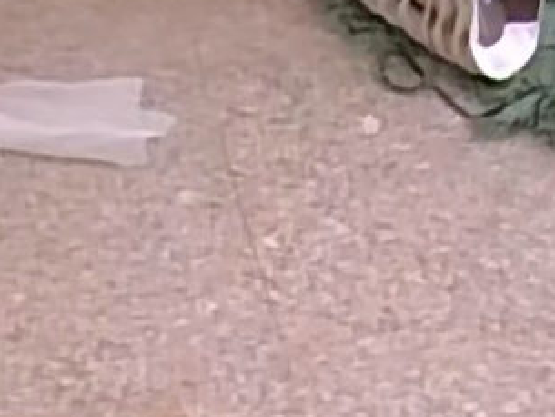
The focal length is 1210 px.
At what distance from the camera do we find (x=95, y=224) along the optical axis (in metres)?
1.361

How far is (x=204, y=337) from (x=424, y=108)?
1.525 feet

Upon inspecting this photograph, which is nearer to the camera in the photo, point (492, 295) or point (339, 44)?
point (492, 295)

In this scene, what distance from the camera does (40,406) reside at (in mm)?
1155

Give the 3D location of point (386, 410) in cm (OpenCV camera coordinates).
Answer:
(10.3, 19.2, 114.2)

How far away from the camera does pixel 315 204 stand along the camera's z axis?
137.5 cm

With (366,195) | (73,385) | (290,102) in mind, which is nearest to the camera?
(73,385)

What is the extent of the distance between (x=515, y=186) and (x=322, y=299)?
11.47 inches

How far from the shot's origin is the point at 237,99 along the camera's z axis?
1.542m

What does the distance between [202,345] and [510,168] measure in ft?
1.448

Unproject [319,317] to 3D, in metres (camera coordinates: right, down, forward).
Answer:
(0.043, 0.112, 1.238)

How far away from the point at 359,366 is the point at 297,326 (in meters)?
0.081

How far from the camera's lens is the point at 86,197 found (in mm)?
1396

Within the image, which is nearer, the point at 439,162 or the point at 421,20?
the point at 439,162

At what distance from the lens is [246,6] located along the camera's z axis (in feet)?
5.582

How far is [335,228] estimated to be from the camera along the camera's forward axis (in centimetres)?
134.8

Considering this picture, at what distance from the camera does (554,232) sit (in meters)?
1.330

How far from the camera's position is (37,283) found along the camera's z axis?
4.225 feet

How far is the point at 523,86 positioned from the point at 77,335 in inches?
25.26

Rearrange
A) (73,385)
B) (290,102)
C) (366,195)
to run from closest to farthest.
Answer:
(73,385) → (366,195) → (290,102)

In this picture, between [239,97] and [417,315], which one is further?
[239,97]

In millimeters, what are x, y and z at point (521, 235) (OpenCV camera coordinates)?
(269, 30, 1327)

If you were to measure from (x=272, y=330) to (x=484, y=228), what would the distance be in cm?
28.1
